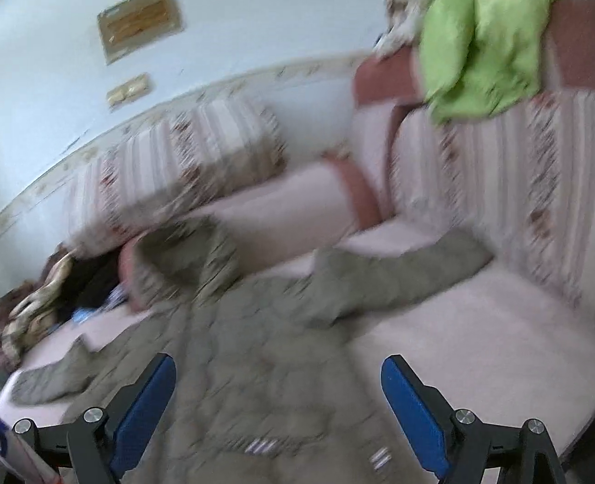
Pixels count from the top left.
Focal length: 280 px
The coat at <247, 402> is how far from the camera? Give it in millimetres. Roughly 307 mm.
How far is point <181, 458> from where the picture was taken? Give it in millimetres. Estimated at 232 mm.
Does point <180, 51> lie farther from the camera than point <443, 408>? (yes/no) Yes
